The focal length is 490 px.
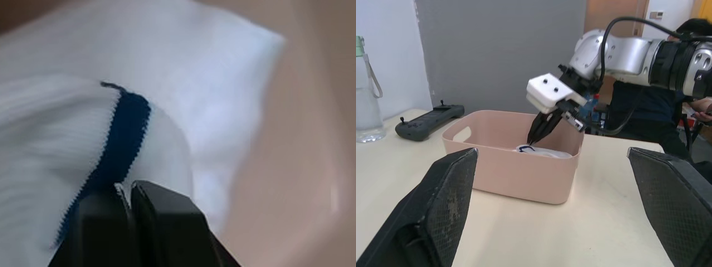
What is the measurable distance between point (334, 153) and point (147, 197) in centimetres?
18.9

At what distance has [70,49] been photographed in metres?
0.12

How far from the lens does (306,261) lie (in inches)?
9.28

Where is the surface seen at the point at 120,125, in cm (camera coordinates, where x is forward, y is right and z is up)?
(9.9, -1.2, 0.2)

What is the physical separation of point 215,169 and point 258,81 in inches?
1.39

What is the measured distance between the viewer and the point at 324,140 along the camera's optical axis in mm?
248

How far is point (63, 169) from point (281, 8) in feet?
0.51

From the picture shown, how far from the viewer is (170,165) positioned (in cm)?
10.7

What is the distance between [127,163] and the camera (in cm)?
9.8

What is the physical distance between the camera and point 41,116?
3.66 inches

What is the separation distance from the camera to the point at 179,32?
0.15 meters

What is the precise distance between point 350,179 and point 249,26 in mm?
115

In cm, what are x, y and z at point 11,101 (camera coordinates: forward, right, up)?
(8.9, -3.1, 0.6)

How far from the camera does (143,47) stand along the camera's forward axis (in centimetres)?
14.1

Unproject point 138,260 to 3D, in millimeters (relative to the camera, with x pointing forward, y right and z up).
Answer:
(66, -5, -17)

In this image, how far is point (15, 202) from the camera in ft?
0.32
